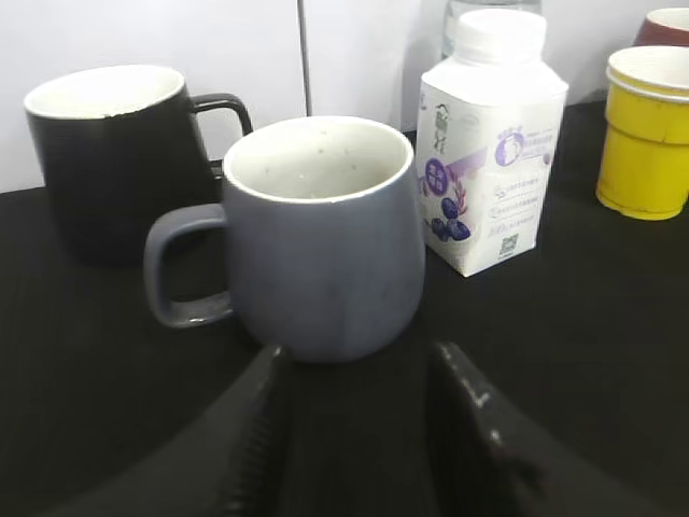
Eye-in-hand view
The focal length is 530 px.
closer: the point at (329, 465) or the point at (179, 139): the point at (329, 465)
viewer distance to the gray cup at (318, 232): 0.186 m
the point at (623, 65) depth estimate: 0.309 m
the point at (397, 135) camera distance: 0.219 m
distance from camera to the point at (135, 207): 0.271 m
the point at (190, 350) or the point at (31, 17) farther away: the point at (31, 17)
